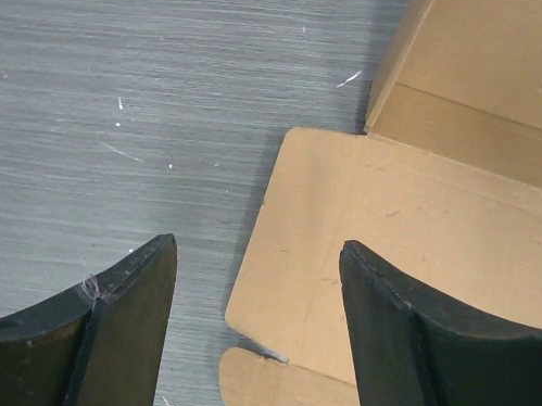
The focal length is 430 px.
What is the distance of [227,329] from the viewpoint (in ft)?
1.069

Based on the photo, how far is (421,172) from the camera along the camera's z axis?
0.331 m

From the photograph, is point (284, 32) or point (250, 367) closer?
point (250, 367)

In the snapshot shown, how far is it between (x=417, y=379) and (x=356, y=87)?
0.969 ft

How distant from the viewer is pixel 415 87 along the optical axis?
0.333 meters

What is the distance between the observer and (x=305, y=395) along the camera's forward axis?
0.321 m

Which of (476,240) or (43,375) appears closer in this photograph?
(43,375)

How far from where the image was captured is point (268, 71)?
1.123 feet

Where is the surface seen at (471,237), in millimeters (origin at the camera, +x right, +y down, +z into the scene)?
(154, 26, 330)

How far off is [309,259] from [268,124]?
0.111 m

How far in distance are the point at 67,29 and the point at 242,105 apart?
16.1cm

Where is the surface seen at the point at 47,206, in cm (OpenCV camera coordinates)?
(-17.9, 0.3, 33.3)

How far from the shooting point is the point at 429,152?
331 mm

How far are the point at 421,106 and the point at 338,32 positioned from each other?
0.091 metres

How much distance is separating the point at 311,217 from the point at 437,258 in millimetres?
101

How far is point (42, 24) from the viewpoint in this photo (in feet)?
1.133

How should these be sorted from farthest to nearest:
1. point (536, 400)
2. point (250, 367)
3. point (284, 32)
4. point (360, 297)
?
point (284, 32) > point (250, 367) > point (360, 297) > point (536, 400)

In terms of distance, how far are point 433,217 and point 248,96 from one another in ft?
0.571

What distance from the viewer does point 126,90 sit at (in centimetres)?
34.1

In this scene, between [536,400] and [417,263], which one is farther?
[417,263]

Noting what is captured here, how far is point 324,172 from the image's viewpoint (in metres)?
0.334

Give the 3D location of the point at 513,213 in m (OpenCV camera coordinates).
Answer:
(0.187, 0.008, 0.331)

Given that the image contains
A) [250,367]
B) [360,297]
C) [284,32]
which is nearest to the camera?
[360,297]
